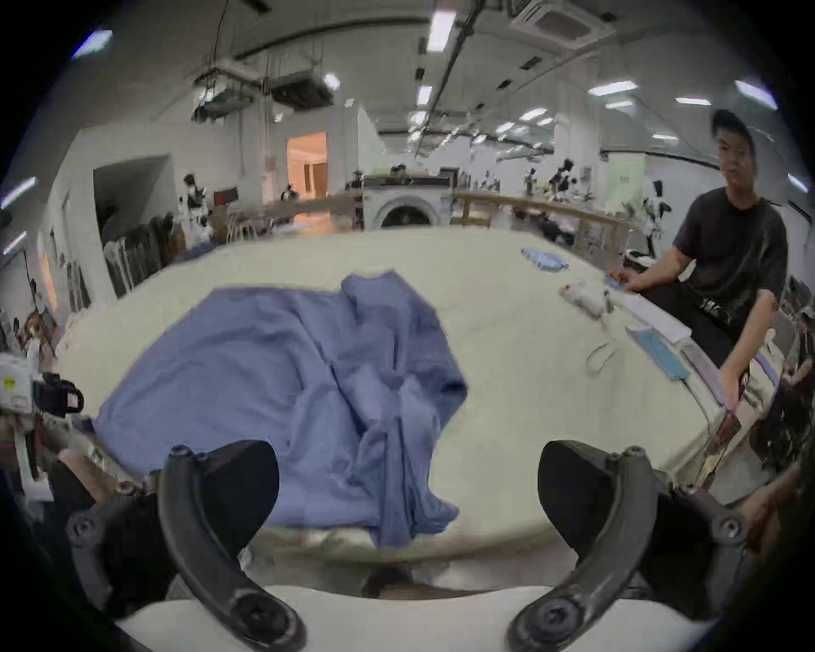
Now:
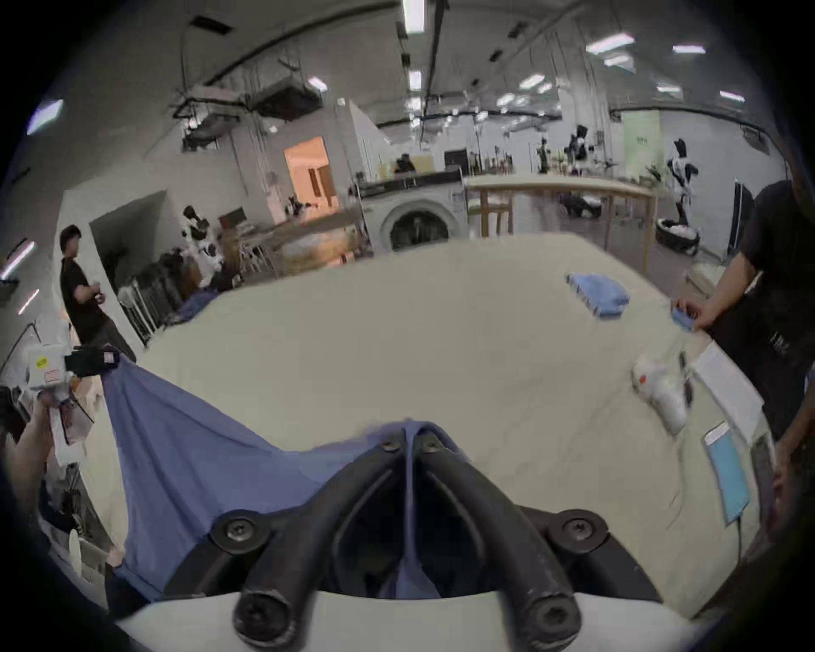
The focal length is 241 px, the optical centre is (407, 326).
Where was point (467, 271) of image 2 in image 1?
[446, 241]
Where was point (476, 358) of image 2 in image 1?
[450, 272]
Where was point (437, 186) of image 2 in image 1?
[430, 188]
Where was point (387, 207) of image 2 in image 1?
[384, 198]
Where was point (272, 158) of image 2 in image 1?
[274, 145]
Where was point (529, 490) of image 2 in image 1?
[488, 321]
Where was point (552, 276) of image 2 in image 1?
[511, 249]
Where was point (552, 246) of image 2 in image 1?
[515, 238]
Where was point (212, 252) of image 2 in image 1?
[203, 223]
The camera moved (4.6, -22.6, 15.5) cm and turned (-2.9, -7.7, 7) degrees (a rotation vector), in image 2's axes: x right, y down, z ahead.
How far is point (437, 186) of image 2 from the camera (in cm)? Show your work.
In image 1: (430, 188)
Lens distortion: too large to triangulate
Depth ~ 116.6 cm
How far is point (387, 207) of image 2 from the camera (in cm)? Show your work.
In image 1: (384, 198)
Lens distortion: too large to triangulate
Depth ~ 124.3 cm
